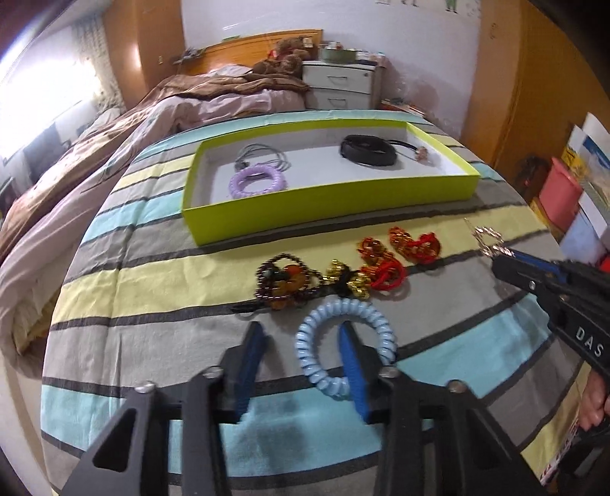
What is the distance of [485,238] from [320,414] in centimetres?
20.4

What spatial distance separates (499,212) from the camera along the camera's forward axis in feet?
0.634

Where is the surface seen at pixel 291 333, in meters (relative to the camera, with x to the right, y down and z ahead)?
(-0.006, 0.037, 0.127)

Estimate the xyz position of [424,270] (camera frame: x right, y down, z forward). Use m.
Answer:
(0.086, 0.002, 0.151)

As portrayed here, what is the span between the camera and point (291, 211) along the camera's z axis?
16.4 centimetres

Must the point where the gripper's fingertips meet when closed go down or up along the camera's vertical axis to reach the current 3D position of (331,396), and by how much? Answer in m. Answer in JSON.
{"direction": "down", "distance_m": 0.030}

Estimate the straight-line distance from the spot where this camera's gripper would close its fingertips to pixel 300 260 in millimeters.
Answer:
48

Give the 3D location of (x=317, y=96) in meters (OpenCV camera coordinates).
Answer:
(0.084, -0.955, 1.063)

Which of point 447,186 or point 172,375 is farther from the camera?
point 447,186

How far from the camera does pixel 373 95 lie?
98.4cm

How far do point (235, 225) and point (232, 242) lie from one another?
1.4 cm

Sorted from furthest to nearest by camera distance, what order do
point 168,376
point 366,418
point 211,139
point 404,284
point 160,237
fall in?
1. point 211,139
2. point 160,237
3. point 404,284
4. point 168,376
5. point 366,418

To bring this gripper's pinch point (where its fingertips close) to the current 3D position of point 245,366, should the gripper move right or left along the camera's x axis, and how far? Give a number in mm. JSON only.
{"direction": "left", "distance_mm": 22}

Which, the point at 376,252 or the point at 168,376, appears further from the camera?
the point at 376,252

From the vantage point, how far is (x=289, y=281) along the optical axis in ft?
0.422

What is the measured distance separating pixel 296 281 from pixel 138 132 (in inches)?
28.33

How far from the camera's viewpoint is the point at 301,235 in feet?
0.563

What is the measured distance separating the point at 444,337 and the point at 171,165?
1.164ft

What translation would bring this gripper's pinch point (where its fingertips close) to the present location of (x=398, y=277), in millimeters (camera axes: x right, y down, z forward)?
(60, -28, 8)

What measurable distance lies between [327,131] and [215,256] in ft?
0.705

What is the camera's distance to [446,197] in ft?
0.623

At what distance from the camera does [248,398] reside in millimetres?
76

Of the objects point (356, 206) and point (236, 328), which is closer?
point (236, 328)

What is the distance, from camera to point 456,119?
112.0cm

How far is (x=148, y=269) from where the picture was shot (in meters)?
0.153

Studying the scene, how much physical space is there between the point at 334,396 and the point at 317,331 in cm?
3.8

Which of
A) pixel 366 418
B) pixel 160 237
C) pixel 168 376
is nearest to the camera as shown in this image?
pixel 366 418
